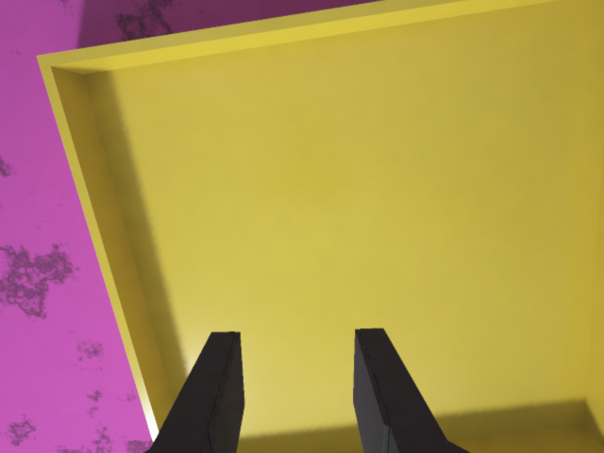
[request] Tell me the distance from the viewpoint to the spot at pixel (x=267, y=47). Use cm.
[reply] 18.6 centimeters
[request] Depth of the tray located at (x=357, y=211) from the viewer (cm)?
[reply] 20.8 centimeters
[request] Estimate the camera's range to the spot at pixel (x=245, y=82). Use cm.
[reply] 19.0 centimeters
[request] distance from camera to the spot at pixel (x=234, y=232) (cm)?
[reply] 21.1 centimeters
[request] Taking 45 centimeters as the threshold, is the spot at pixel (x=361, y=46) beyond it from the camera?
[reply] Nope
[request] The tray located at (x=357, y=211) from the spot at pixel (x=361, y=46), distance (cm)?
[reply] 8.8 centimeters
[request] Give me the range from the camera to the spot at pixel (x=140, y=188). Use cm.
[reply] 20.5 centimeters
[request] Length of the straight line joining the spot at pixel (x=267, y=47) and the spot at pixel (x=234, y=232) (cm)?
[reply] 10.2 centimeters
